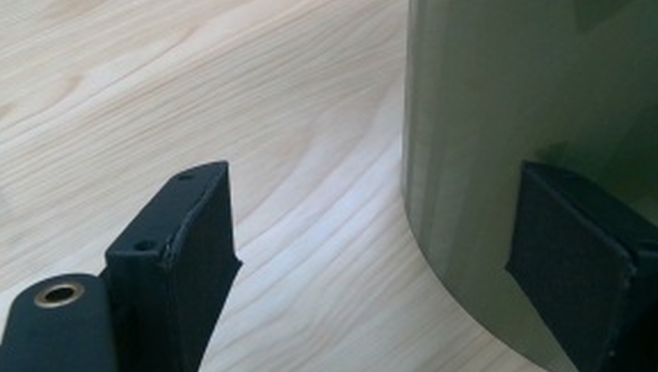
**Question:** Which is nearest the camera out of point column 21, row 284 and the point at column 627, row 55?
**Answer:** The point at column 627, row 55

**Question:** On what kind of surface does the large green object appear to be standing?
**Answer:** It appears to be standing on a light-coloured surface with a wooden appearance.

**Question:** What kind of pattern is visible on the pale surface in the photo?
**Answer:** A wood grain pattern

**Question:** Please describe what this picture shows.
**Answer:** The picture shows two dark gripper fingers above a pale wood-grained surface, with a large, smooth, olive-green object with a curved base on the right.

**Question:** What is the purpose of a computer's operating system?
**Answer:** An operating system manages a computer's hardware and allows other programs to run on it.

